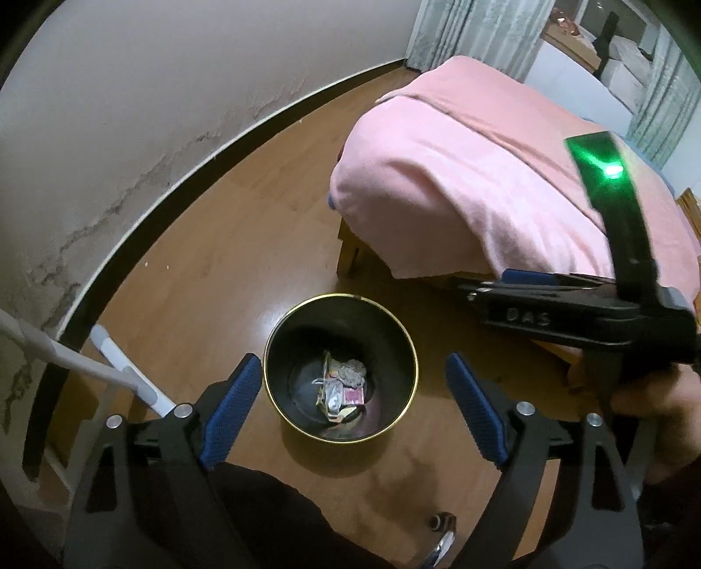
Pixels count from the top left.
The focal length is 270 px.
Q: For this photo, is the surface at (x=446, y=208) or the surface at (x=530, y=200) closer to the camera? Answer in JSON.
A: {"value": "surface at (x=446, y=208)"}
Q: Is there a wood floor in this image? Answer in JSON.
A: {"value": true}
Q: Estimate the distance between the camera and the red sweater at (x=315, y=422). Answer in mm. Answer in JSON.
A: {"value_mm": null}
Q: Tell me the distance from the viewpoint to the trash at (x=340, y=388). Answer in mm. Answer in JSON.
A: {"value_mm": 552}
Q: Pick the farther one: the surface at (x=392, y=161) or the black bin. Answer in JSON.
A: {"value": "black bin"}
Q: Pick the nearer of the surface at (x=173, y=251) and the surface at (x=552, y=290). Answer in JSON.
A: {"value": "surface at (x=552, y=290)"}
